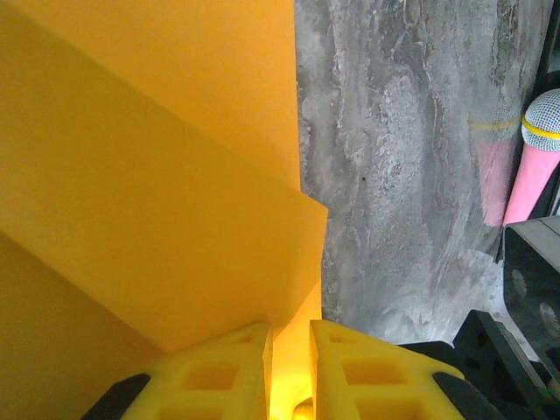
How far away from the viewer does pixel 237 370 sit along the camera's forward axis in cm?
6.6

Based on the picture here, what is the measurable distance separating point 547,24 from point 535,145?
0.343 feet

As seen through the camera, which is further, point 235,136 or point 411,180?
point 411,180

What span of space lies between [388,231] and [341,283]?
0.039 m

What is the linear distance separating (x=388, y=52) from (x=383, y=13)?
0.013 meters

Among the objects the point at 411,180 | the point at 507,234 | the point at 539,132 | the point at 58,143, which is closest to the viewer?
the point at 58,143

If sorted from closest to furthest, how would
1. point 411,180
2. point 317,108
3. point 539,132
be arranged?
1. point 317,108
2. point 411,180
3. point 539,132

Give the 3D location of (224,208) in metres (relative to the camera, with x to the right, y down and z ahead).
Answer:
(-0.013, 0.000, 0.073)

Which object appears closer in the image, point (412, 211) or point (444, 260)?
point (412, 211)

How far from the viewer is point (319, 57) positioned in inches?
3.66

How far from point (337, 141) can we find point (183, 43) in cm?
6.1

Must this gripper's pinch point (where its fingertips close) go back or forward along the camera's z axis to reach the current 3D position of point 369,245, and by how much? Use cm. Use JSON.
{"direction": "forward", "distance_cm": 5.9}

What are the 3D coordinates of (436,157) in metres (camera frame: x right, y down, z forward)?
(0.081, -0.028, 0.183)

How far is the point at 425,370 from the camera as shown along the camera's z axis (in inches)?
2.49

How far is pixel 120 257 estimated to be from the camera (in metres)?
0.061

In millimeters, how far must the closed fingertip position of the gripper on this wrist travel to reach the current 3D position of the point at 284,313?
7

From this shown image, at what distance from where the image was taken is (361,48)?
106mm

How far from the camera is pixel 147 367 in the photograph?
67 mm

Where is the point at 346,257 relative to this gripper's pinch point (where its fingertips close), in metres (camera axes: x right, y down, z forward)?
(0.024, -0.016, 0.045)

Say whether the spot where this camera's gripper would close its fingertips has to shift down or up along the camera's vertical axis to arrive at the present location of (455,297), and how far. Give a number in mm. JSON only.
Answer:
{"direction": "down", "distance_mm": 51}

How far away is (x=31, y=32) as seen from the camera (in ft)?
0.154

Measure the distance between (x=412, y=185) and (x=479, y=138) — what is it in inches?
4.17

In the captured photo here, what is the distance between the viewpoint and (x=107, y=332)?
0.063 m

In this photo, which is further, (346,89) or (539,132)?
(539,132)

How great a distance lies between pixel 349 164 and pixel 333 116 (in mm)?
21

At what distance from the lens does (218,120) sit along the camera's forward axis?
0.232ft

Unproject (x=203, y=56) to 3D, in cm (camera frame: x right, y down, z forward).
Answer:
(-1.5, -2.9, 6.5)
